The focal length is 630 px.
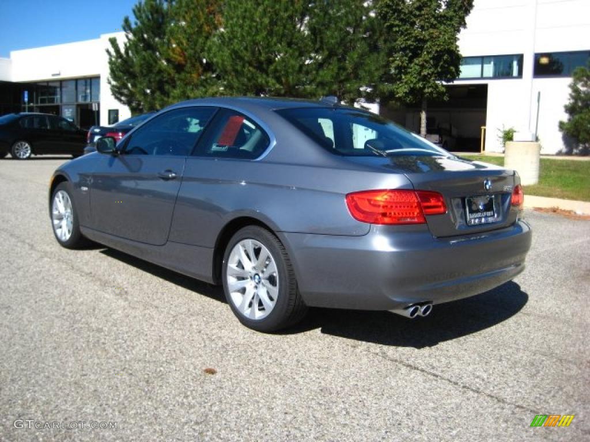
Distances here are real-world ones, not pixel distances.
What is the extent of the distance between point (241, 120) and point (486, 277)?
2060 millimetres

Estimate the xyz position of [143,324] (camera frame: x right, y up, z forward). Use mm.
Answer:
(-1055, -718, 4348)

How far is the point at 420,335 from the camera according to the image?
4316mm

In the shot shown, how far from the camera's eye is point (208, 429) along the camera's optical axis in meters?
2.93

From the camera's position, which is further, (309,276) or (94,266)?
(94,266)

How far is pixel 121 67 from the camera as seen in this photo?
2505 cm

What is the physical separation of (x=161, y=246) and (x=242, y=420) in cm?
222

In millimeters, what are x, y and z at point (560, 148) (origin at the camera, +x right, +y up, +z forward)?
(12076, 3317, 28484)

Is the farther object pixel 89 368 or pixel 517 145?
pixel 517 145

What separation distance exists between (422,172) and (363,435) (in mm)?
1603

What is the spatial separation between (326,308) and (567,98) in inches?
1049

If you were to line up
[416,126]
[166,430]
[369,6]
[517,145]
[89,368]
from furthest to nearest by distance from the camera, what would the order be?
[416,126]
[369,6]
[517,145]
[89,368]
[166,430]

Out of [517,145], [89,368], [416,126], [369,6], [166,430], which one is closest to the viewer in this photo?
[166,430]

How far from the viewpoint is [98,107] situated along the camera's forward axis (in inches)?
1641

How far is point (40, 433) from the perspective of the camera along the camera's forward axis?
2.88m

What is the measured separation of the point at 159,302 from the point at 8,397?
5.69ft

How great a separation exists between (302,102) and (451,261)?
192 cm

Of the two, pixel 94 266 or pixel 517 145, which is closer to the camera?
pixel 94 266

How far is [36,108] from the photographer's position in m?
48.2

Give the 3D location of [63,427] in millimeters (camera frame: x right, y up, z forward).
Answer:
(-1081, -968, 2924)

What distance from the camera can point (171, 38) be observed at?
21078 mm

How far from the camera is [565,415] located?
3.15 meters

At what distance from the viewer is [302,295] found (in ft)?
12.9
